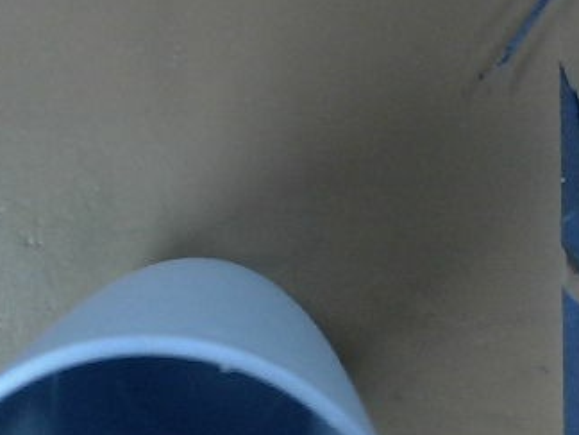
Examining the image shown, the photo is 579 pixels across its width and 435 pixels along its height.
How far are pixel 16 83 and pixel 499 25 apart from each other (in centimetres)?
12.3

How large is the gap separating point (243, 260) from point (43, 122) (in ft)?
0.21

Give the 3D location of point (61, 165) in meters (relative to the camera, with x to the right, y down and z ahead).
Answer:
(-0.059, -0.013, 0.212)

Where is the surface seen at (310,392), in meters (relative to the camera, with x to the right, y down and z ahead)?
(0.003, 0.024, 0.115)

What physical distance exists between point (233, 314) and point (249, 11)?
0.09 metres

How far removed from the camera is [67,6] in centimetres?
20.4

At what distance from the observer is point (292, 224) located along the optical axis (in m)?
0.22

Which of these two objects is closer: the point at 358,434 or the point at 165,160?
the point at 358,434

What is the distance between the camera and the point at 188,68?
208 mm

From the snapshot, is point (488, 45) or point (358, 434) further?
point (488, 45)

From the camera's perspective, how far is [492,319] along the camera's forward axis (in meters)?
0.22

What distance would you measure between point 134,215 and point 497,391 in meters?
0.11

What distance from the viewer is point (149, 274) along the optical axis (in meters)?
0.20

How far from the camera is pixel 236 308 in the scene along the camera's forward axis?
0.15 metres

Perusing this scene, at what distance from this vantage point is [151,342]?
113mm

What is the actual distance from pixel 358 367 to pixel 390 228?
3.9 centimetres

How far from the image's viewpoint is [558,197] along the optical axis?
0.711ft

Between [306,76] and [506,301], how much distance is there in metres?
0.08

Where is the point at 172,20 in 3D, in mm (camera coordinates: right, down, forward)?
(-30, -50, 206)

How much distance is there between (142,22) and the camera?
0.21 meters
